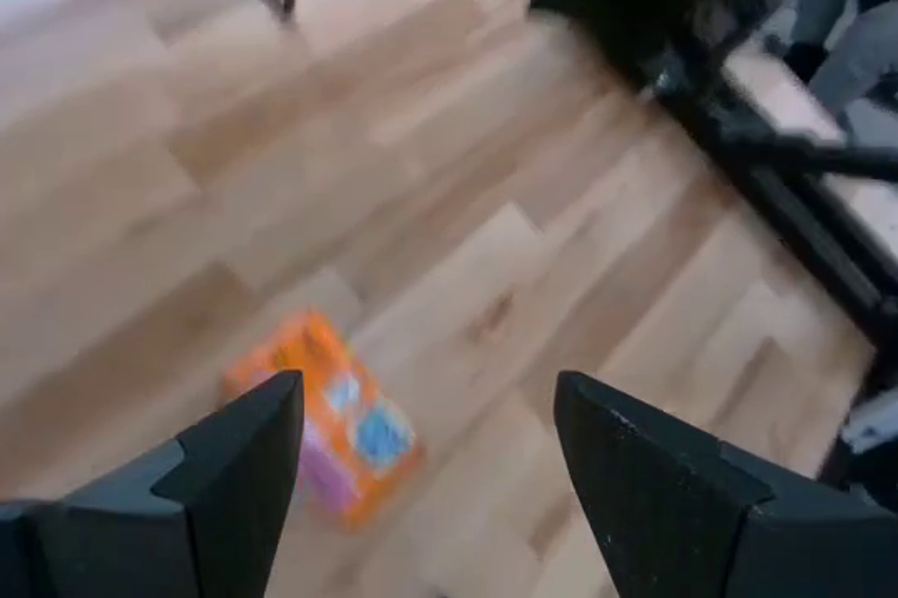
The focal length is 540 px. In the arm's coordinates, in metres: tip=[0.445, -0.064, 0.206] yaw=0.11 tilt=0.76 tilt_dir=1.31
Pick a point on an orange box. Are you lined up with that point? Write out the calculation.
Orange box: at (363, 449)
Where the gripper would land if lowered straight down: (333, 442)
Error right in the image ≈ 0.011 m
Error up in the image ≈ -0.002 m
Image right, in the arm's axes = (cos(yaw), sin(yaw)) = (cos(0.11), sin(0.11)) = (0.994, 0.110)
Image up, in the arm's axes = (-sin(yaw), cos(yaw)) = (-0.110, 0.994)
Move = error right × image right + error up × image up = 0.011 × (0.994, 0.110) + (-0.002) × (-0.110, 0.994) = (0.011, -0.001) m
Goal = tip + move = (0.445, -0.064) + (0.011, -0.001) = (0.456, -0.065) m
Distance to move = √(0.011² + (-0.001)²) = 0.011 m
Lined up (within 0.02 m)? 0.011 < 0.02, so yes
